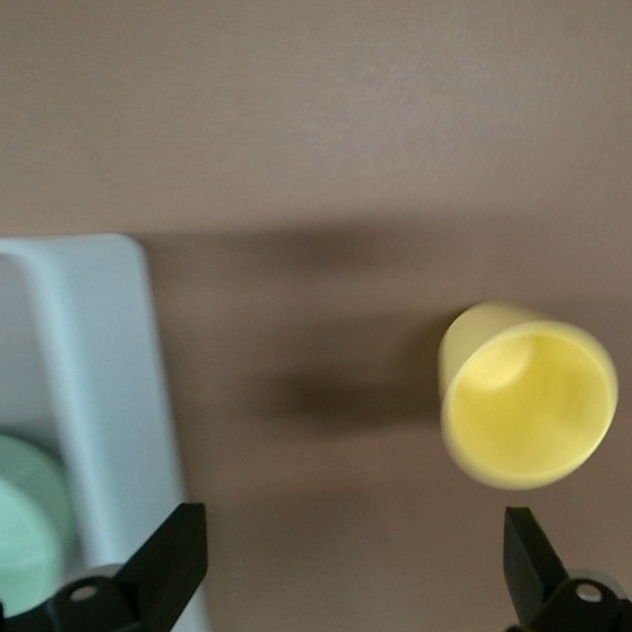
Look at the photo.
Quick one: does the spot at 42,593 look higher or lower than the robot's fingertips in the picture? Lower.
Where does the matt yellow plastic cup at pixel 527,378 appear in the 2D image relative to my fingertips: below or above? Above.
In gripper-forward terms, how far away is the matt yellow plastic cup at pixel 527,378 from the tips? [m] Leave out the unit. 0.137
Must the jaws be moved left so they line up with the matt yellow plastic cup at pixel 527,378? Nope.
